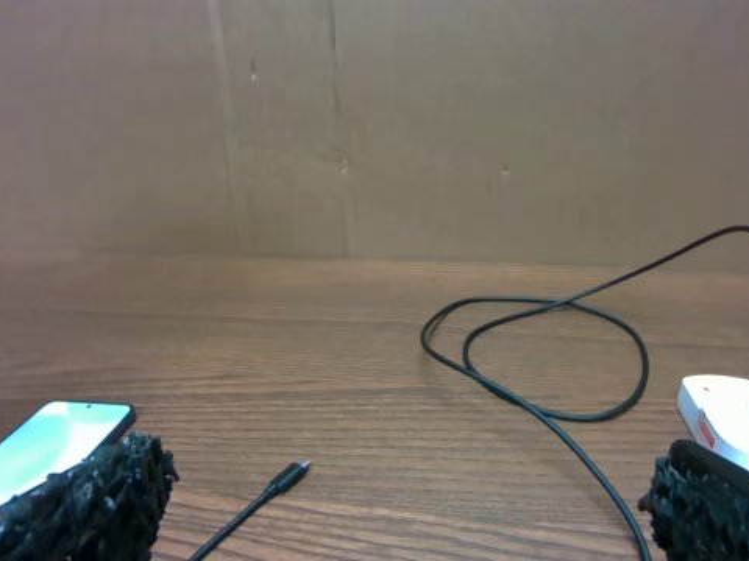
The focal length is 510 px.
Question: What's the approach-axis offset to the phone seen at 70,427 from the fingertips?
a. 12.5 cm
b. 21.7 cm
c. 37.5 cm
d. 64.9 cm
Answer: b.

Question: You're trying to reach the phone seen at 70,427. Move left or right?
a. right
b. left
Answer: b.

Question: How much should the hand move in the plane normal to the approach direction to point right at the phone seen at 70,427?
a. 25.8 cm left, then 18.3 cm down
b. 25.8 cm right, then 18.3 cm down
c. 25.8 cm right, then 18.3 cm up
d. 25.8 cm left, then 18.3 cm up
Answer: a.

